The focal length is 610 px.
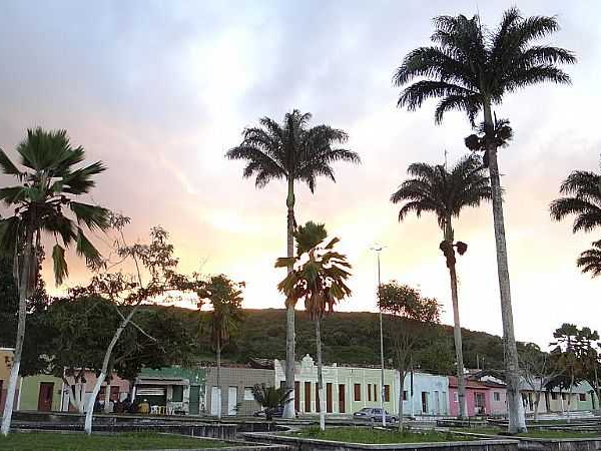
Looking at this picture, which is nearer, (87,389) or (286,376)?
(286,376)

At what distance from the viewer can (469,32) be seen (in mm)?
27607

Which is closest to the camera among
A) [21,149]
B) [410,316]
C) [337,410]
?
[21,149]

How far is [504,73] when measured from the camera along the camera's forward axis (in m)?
28.0

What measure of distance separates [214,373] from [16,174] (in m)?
35.5

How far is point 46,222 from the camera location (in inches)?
767

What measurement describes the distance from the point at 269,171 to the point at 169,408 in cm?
2264

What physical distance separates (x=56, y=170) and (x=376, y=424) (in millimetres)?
23921

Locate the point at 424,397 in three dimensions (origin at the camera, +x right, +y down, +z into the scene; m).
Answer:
(13.26, 18.43, 65.28)

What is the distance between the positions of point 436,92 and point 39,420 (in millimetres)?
26542

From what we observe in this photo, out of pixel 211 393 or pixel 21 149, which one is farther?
pixel 211 393

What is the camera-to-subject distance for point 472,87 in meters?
28.9

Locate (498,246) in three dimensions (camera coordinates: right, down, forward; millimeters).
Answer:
(8825, 917, 27198)

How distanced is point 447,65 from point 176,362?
843 inches

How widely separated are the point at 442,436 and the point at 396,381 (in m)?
43.1

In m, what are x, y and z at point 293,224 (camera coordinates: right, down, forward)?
(-0.41, -0.03, 38.31)

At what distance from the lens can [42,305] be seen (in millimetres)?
35700

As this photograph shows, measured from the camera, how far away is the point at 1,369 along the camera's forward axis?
45.5m

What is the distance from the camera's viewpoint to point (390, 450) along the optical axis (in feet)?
52.7

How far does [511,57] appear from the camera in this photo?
2763 cm

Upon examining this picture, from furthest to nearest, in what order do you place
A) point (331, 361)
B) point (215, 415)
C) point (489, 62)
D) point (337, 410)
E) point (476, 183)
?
point (331, 361) → point (337, 410) → point (215, 415) → point (476, 183) → point (489, 62)

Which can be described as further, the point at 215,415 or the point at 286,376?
the point at 215,415

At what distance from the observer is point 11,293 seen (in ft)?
116
